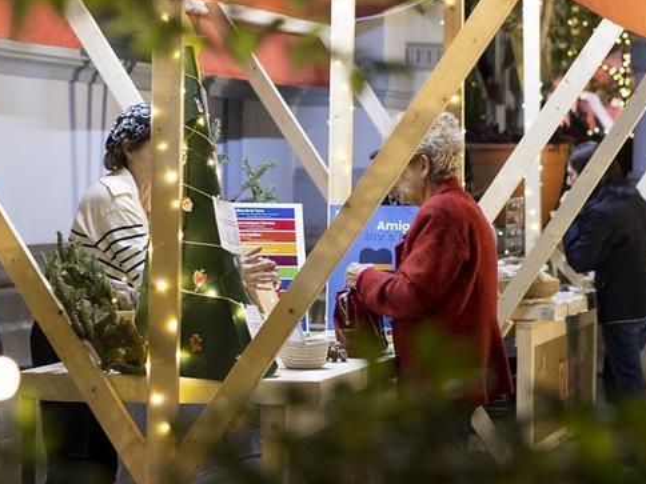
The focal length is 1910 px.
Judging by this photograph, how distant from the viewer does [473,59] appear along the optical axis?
5.27 m

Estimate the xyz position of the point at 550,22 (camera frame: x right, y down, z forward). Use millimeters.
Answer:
(1548, -1501, 12938)

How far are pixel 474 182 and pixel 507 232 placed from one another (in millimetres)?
2266

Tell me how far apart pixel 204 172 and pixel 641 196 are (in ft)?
17.4

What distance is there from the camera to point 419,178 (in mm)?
6237

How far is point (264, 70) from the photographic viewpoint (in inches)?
318

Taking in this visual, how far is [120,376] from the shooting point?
17.7 ft

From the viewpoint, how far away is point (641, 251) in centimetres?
993

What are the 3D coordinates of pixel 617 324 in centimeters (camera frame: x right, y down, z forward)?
(154, 43, 990)

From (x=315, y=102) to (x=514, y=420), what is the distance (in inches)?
424

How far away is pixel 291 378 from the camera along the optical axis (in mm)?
5492

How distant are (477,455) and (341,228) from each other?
395cm

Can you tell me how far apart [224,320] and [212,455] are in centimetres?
432

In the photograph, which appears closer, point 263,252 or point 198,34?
point 198,34

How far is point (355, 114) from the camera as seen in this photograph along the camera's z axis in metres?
10.7

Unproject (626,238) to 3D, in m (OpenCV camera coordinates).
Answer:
(1.58, -0.02, 9.85)

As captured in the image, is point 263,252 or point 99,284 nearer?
point 99,284

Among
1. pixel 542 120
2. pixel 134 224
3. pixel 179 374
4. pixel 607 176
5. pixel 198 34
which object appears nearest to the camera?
pixel 198 34

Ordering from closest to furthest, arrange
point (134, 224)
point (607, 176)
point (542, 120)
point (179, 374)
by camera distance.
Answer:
point (179, 374) → point (134, 224) → point (542, 120) → point (607, 176)

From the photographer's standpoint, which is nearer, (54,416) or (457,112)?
(54,416)

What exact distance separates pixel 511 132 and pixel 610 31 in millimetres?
4583

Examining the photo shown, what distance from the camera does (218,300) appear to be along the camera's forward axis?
5414 mm

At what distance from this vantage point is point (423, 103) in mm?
5106
